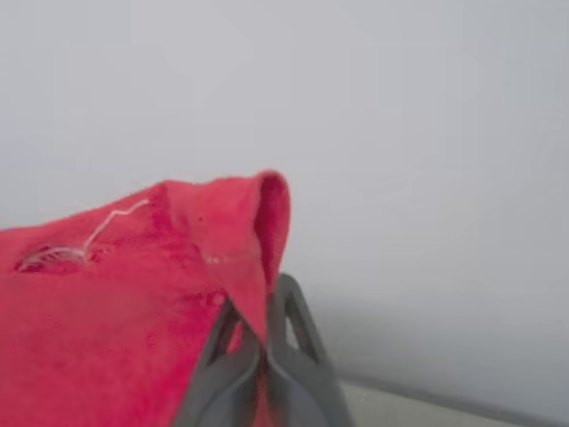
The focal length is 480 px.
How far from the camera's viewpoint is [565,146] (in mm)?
280

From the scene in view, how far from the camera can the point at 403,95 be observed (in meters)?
0.273

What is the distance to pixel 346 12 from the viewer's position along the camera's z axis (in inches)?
9.74

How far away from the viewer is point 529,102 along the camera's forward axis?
265 millimetres

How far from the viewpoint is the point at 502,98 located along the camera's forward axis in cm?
26.7

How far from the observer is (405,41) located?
0.832ft

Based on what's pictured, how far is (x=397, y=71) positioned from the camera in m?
0.265
